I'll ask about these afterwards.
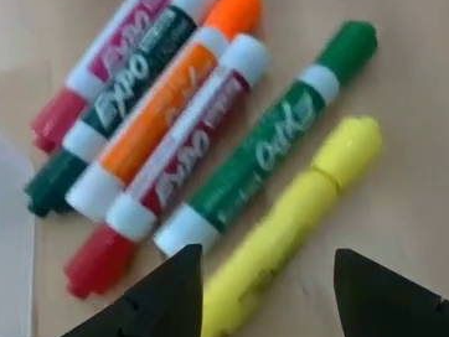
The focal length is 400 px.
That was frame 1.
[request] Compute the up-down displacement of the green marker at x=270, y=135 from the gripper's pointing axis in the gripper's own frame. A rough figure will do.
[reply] Up: 25 mm
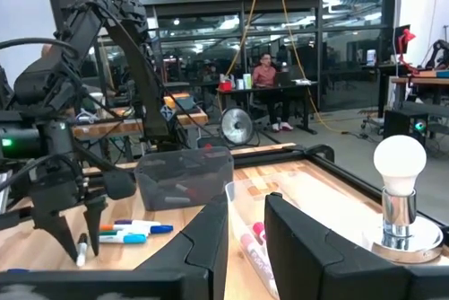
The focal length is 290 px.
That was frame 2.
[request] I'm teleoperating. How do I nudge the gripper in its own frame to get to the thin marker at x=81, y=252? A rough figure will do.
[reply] Left: 226 mm, down: 230 mm, forward: 266 mm
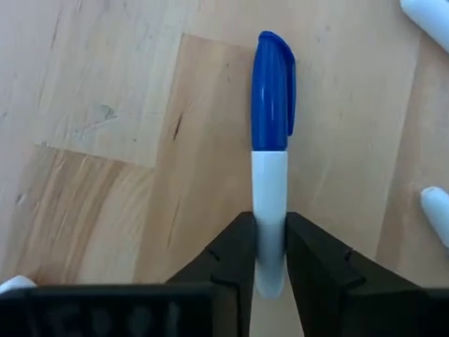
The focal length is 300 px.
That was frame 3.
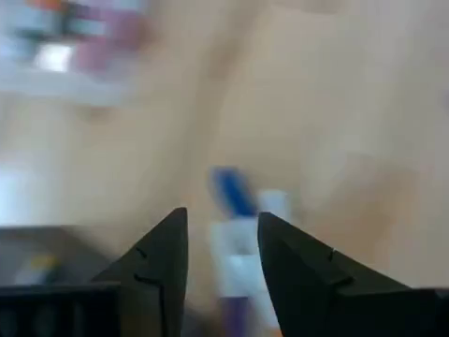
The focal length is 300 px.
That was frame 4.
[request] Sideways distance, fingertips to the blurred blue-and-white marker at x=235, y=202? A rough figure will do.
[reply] Right: 16 mm
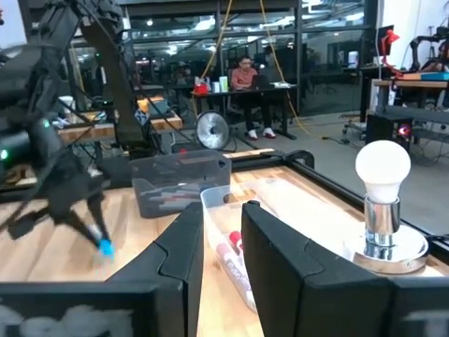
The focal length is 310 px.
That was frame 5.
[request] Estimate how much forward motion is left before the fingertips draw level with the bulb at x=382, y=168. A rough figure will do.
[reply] 236 mm
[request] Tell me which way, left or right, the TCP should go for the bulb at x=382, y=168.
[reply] Right
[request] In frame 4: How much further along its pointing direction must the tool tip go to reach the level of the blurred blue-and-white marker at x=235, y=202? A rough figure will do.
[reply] 101 mm
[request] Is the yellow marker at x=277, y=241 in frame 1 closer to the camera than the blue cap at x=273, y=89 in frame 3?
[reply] No
